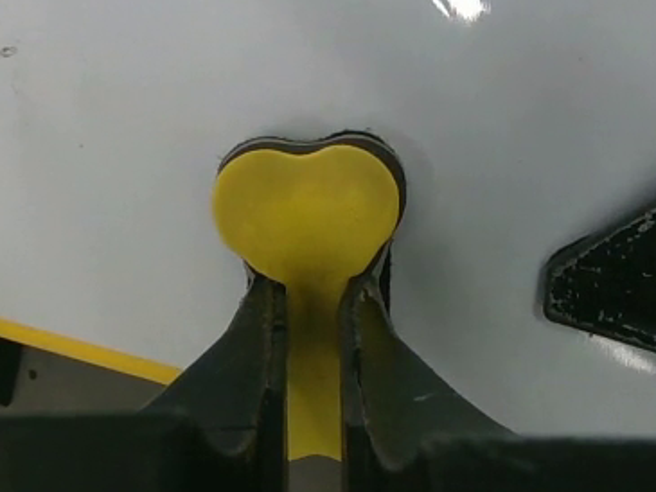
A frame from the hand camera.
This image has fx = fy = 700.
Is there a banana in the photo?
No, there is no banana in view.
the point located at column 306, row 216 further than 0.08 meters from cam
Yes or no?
yes
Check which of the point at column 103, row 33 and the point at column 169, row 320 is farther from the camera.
the point at column 169, row 320
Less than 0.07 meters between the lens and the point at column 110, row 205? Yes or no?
no
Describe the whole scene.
Dark gripper fingers reach in from the bottom of the photo around a yellow object with a rounded, two-lobed top and a dark edge. It is over a glossy pale grey surface with a yellow strip along its edge at the lower left. A worn black object with an angled corner is partly in view at the right.
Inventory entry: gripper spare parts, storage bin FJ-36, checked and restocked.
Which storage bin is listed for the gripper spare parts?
Bin FJ-36
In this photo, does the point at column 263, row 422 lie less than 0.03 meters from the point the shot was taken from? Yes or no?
no
